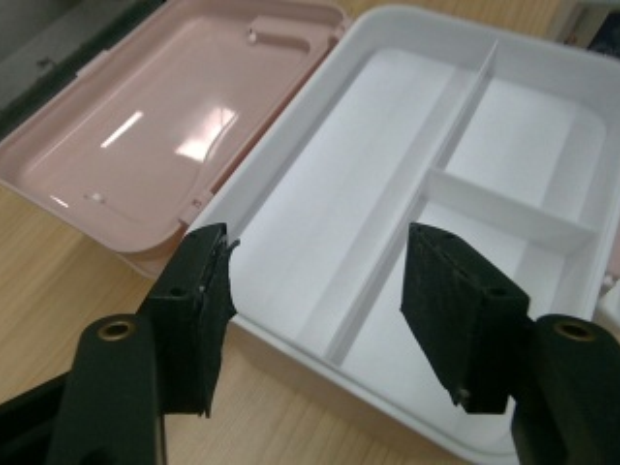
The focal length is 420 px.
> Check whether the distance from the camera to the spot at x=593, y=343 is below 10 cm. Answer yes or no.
yes
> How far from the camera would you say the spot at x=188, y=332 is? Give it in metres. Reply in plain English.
From where the picture was taken, the spot at x=188, y=332 is about 0.069 m away.
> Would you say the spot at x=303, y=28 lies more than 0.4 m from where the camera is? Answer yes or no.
no
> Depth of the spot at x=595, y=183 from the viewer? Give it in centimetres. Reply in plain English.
The range from the camera to the spot at x=595, y=183 is 22.0 cm.
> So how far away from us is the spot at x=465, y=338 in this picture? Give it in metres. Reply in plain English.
The depth of the spot at x=465, y=338 is 0.075 m.
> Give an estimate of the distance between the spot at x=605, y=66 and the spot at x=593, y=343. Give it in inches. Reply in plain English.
The spot at x=605, y=66 and the spot at x=593, y=343 sit about 9.0 in from each other.
